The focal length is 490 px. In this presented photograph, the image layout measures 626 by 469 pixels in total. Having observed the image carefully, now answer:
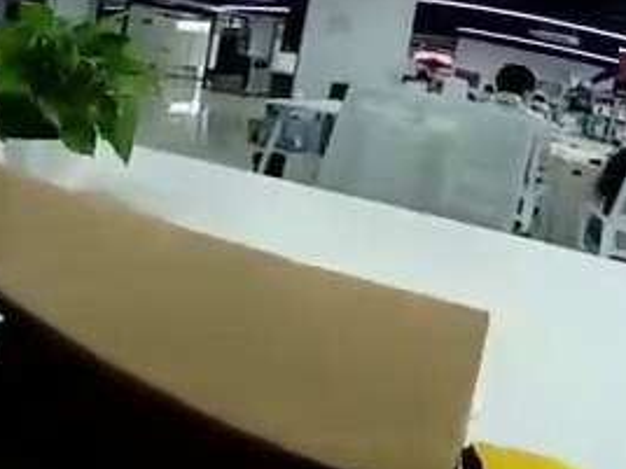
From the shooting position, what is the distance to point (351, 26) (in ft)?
17.850

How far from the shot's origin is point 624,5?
14.151ft

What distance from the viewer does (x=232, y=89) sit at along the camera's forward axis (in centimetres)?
580.5

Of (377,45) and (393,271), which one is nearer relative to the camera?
(393,271)

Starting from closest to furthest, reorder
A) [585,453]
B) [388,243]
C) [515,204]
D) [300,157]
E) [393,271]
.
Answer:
[585,453], [393,271], [388,243], [515,204], [300,157]

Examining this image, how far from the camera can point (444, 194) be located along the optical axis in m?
1.030

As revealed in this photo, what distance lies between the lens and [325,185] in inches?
44.92

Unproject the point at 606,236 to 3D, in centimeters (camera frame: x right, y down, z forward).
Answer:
(140.4, 1.7, 208.0)

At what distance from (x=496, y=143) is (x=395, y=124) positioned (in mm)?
235

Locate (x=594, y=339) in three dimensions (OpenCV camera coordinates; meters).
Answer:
(0.340, 0.134, 0.525)

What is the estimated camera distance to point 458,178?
102.4cm

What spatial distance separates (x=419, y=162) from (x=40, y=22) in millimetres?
814

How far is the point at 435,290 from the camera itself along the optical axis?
2.088 ft

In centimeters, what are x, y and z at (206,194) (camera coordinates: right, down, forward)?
(-20.8, -7.5, 94.1)

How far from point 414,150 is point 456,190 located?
5.27 inches

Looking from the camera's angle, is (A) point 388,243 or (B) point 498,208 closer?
(A) point 388,243

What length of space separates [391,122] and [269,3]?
17.120 ft

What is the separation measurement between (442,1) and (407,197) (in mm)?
4954

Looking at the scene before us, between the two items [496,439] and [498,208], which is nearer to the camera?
[496,439]

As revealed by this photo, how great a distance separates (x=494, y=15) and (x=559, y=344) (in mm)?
5353

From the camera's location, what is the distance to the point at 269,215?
862 millimetres

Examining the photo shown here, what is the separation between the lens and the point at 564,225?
243.3cm

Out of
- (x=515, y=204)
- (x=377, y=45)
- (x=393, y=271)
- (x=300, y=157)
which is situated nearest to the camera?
(x=393, y=271)
